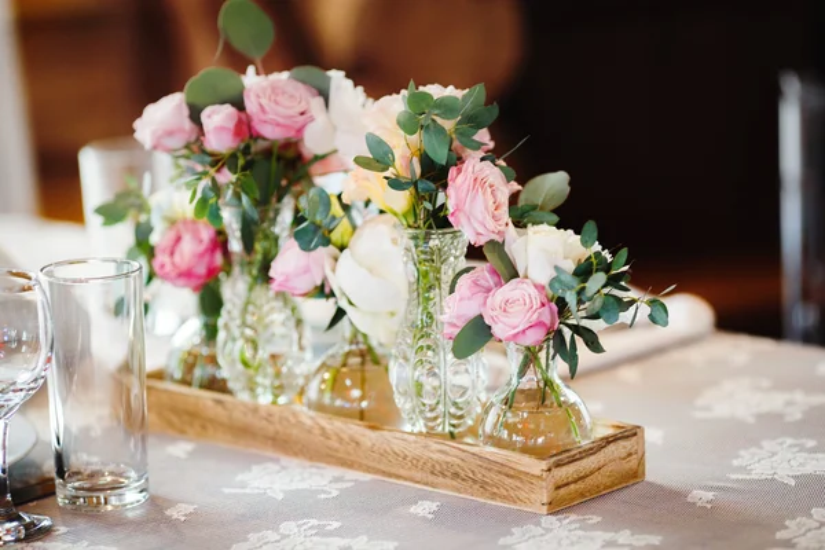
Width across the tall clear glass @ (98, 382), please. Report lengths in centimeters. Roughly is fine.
Looks like 6 cm.

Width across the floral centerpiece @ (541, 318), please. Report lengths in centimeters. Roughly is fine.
Looks like 13 cm.

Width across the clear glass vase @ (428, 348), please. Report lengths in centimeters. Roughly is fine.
Looks like 6 cm.

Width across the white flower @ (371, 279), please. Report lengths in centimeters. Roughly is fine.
Looks like 5 cm.

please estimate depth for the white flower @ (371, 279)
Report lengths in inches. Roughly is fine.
Somewhere near 50 in.

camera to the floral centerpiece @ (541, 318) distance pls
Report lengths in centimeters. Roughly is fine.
That's 115 cm.

